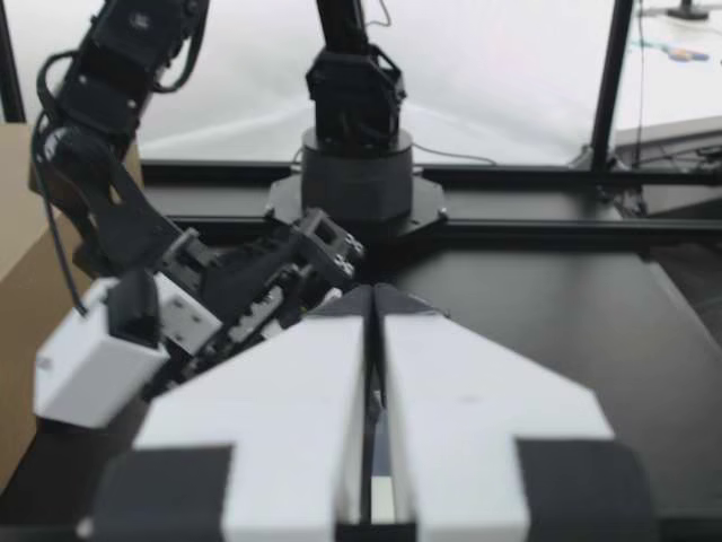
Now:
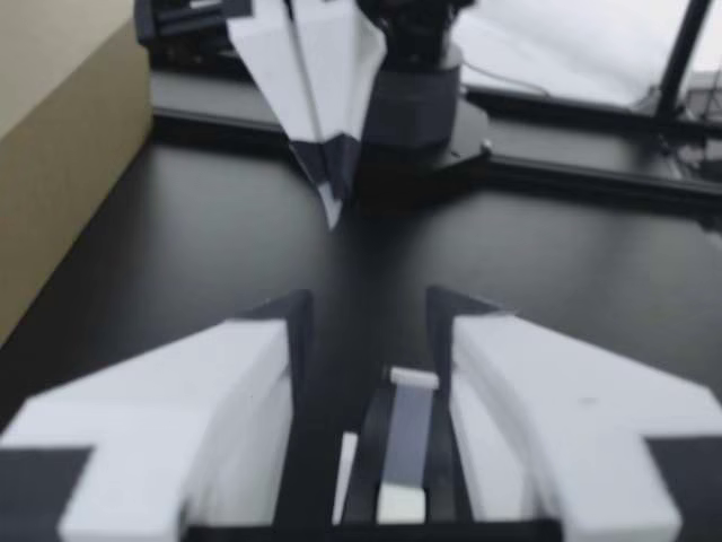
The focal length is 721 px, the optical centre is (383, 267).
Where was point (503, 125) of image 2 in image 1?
[458, 194]
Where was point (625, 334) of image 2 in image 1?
[582, 352]
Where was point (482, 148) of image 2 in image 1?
[439, 215]
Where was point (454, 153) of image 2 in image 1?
[414, 221]
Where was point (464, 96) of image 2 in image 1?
[419, 174]
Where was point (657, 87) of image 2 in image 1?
[588, 146]
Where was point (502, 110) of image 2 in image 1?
[455, 181]
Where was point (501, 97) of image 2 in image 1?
[453, 171]
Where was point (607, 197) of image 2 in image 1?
[556, 242]
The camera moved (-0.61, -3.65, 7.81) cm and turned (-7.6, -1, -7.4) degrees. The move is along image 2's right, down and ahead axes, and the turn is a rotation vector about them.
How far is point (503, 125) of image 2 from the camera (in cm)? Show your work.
In image 1: (458, 194)
Lens distortion: small
Without the rotation = (458, 194) rotated by (7.6, 1, 7.4) degrees = (488, 107)
Disparity in y = 107 - 125 = -18 px
Pixels from centre = 107 - 267 = -160 px
Depth = (focal length × move down - pixels from centre × move ahead) / disparity = (721 × (-3.65) - (-160) × 7.81) / (-18) = (-2631.65 - (-1249.6)) / (-18) = -1382.05 / (-18) = 76.8 cm
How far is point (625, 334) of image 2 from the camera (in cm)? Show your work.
In image 1: (582, 352)
Lens distortion: small
Without the rotation = (582, 352) rotated by (7.6, 1, 7.4) degrees = (587, 282)
Disparity in y = 282 - 334 = -52 px
Pixels from centre = 282 - 267 = 15 px
Depth = (focal length × move down - pixels from centre × move ahead) / disparity = (721 × (-3.65) - 15 × 7.81) / (-52) = (-2631.65 - 117.15) / (-52) = -2748.8 / (-52) = 52.9 cm
